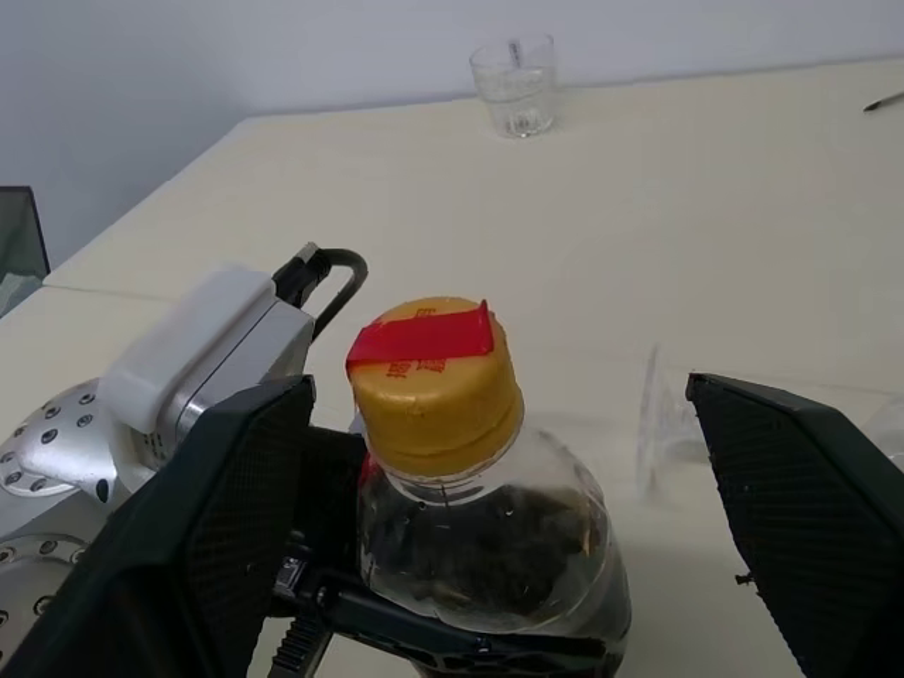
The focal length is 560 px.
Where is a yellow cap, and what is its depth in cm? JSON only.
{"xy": [438, 415], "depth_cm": 8.6}
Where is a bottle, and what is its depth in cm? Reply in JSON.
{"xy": [485, 528], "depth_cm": 10.6}
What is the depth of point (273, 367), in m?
0.126
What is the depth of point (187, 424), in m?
0.117
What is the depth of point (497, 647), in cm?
11.8
